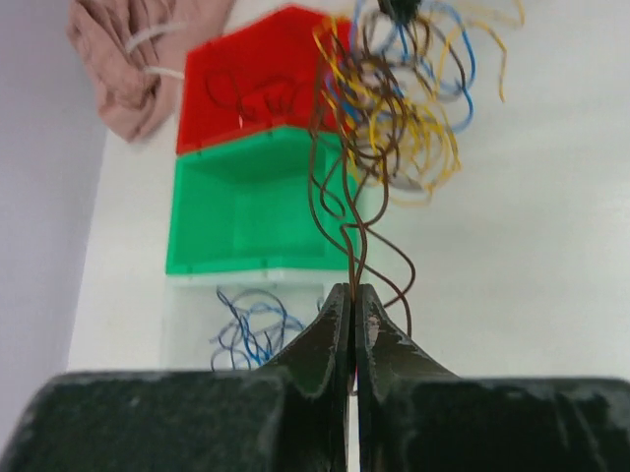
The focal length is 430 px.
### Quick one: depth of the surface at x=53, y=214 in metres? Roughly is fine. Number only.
0.65

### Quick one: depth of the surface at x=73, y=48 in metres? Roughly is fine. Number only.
0.68

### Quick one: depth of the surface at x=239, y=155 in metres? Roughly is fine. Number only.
0.41

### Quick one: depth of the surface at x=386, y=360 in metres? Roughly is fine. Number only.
0.08

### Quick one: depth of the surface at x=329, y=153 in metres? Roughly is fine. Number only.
0.38

